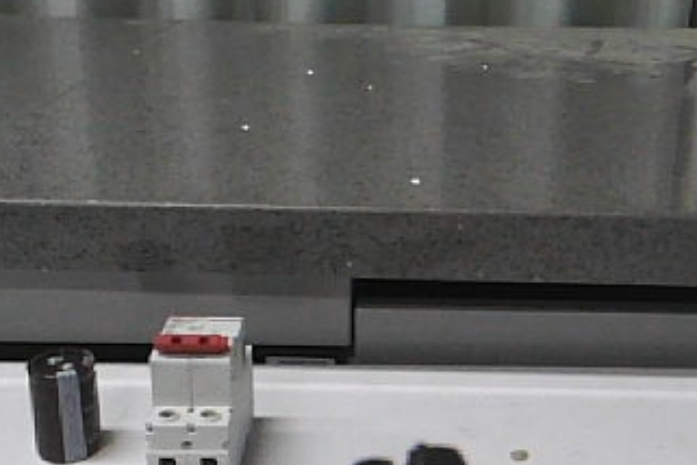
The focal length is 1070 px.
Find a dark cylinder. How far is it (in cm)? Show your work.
Pixel: (61, 372)
Opposite edges: (59, 348), (70, 461)
Apparent size = √((70 − 59)² + (461 − 348)²) = 114 px
True size ≈ 5.1 cm
Distance from the camera = focal length × true size ÷ apparent size = 1070 × 5.1 ÷ 114 = 47.9 cm
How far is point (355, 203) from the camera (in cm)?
55.9
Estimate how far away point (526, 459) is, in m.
0.497
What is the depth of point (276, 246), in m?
0.559
